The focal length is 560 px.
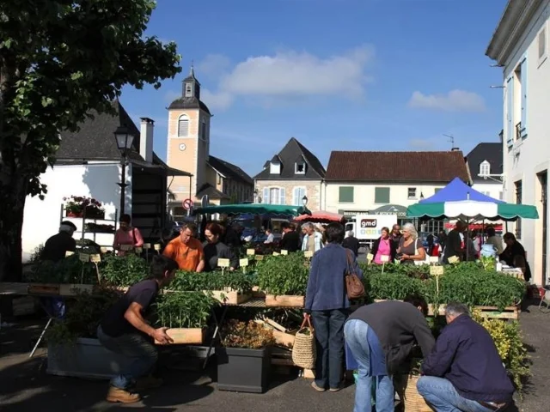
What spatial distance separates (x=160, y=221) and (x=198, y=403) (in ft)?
33.7

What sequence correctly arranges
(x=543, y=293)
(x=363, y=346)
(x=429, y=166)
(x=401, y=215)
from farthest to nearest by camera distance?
(x=429, y=166) → (x=401, y=215) → (x=543, y=293) → (x=363, y=346)

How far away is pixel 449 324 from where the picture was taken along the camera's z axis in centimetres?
419

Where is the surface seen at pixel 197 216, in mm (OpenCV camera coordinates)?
(-3189, 441, 23078)

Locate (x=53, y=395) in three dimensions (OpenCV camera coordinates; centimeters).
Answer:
(-210, 180, 535)

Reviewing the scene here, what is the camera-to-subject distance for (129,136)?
11.9 meters

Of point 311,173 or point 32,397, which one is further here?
point 311,173

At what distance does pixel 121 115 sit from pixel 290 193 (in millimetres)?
25451

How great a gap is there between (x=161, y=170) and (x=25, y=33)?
787 centimetres

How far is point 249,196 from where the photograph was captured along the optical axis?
78750 mm

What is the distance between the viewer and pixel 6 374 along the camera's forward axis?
5914 mm

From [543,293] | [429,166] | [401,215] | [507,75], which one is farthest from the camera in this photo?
[429,166]

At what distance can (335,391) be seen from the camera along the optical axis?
5.53m

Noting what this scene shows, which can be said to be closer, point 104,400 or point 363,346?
point 363,346

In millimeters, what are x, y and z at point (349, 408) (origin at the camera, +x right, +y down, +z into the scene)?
(671, 1834, 5078)

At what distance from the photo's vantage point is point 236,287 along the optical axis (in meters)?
5.95

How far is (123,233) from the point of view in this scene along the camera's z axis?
9469 mm

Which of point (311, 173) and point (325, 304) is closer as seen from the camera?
point (325, 304)

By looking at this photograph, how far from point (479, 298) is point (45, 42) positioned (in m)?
6.12

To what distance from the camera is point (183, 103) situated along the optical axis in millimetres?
57688

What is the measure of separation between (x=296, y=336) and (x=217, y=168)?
5601cm

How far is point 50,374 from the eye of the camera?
593 centimetres

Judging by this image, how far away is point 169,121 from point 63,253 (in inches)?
2016
